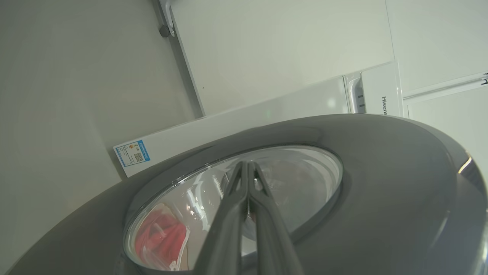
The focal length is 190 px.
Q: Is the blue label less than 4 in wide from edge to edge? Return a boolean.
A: true
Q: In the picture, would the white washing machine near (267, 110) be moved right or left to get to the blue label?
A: left
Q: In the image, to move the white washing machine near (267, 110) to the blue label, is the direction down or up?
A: down
